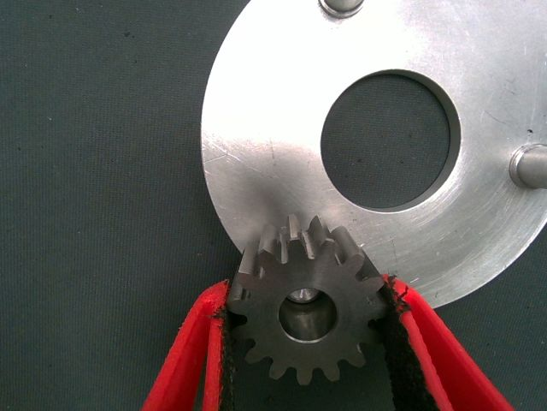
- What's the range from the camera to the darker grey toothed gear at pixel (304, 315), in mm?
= 91
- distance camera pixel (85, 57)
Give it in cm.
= 12
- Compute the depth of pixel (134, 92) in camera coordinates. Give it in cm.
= 12
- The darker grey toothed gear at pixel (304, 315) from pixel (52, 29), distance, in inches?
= 5
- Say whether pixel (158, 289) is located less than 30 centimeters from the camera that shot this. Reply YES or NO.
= YES.
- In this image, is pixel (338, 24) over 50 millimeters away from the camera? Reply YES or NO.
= YES.
